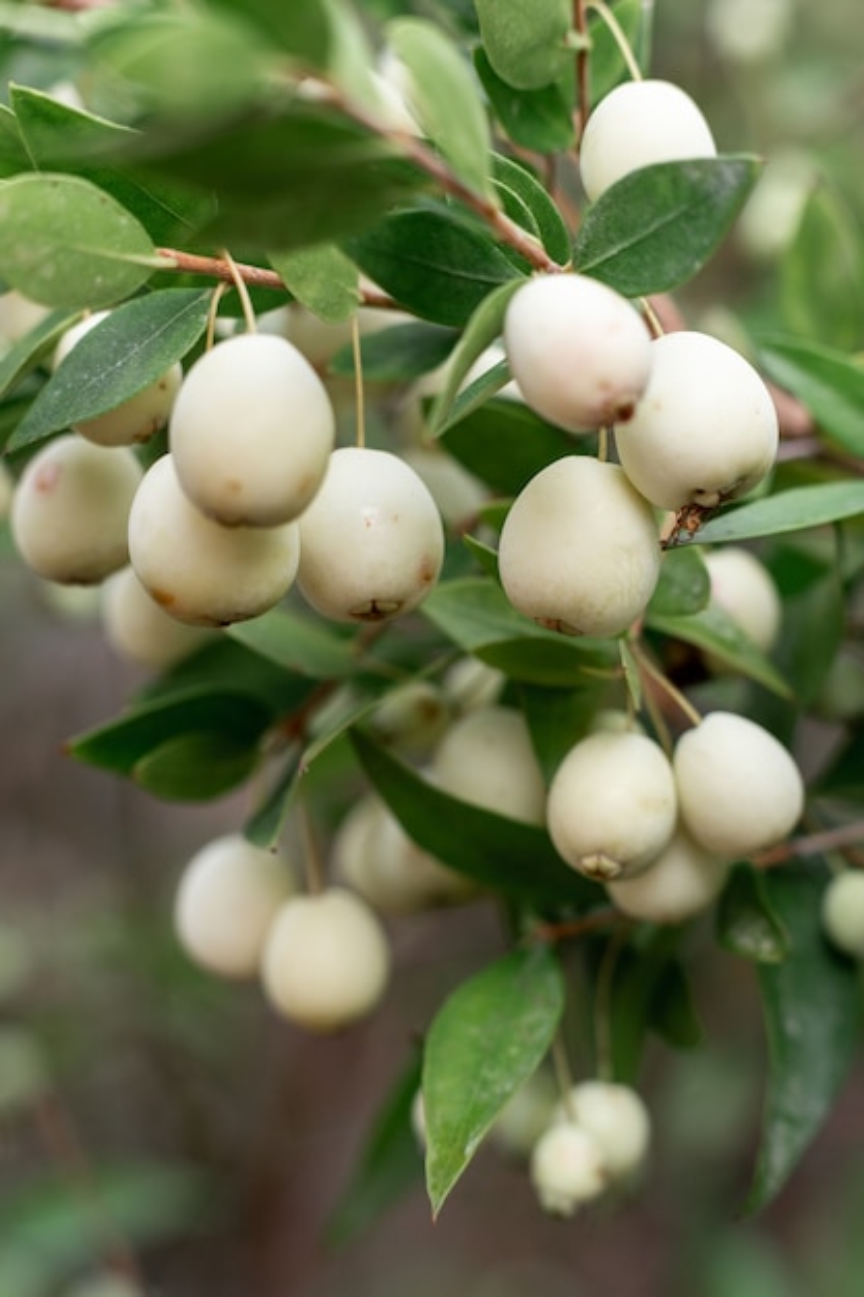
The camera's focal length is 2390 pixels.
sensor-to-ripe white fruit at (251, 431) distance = 14 centimetres
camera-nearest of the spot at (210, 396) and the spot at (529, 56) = the spot at (210, 396)
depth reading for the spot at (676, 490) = 15 centimetres
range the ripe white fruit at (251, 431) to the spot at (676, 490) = 3 centimetres
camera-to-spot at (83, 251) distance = 15 centimetres
